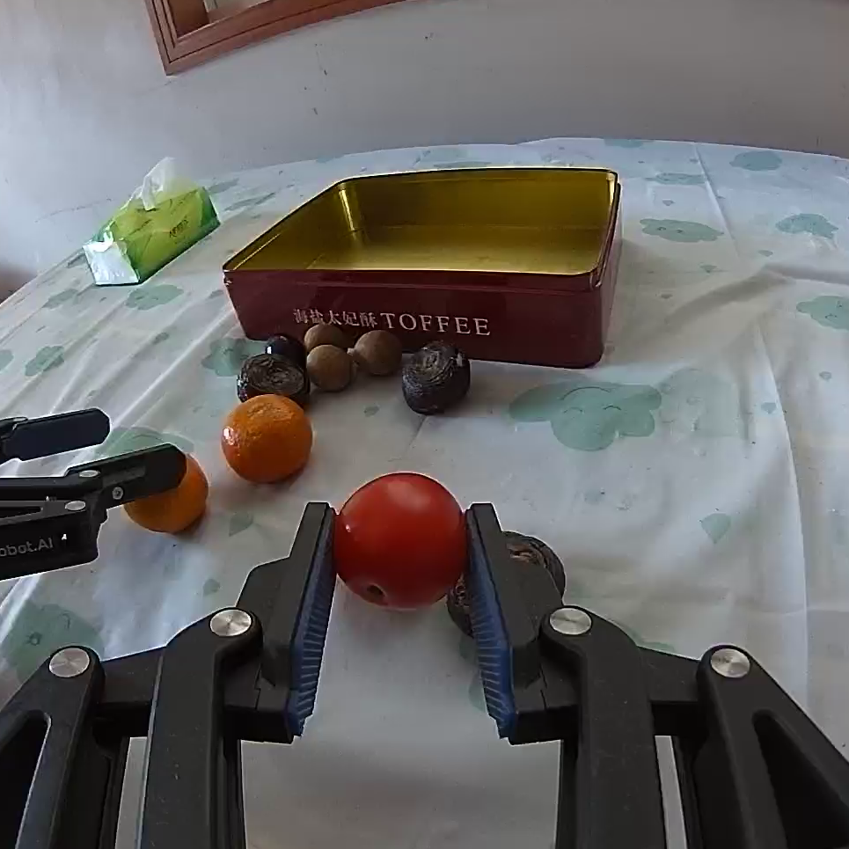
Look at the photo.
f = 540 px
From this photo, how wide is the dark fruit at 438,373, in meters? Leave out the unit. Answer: 0.032
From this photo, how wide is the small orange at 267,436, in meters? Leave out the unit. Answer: 0.041
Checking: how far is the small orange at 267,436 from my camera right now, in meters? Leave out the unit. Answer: 0.229
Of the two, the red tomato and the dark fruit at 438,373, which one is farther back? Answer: dark fruit
